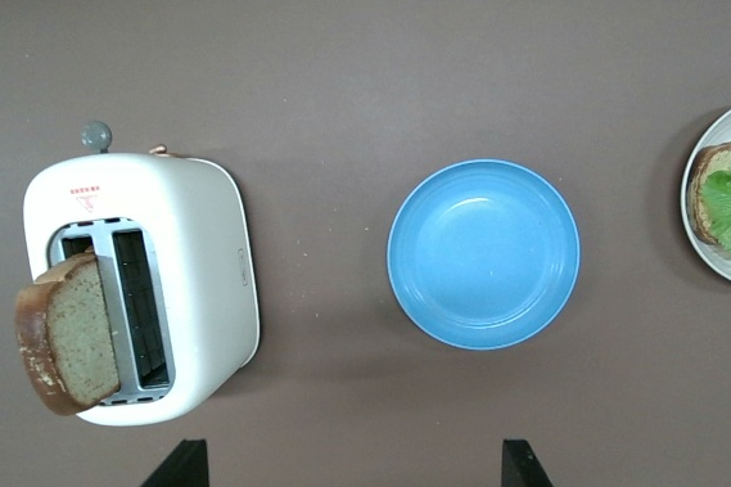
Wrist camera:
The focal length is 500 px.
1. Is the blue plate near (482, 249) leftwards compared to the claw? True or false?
False.
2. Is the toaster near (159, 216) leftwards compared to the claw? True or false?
True.
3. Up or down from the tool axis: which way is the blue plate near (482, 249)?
Up.
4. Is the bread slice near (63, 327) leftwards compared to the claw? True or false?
True.
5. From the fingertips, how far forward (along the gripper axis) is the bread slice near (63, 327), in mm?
Around 178 mm.
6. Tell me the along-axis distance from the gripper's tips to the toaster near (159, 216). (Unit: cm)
Around 22.8 cm.
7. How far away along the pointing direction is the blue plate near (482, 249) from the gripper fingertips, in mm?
Around 374 mm.
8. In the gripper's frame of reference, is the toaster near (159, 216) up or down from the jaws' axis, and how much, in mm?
Up by 77 mm.
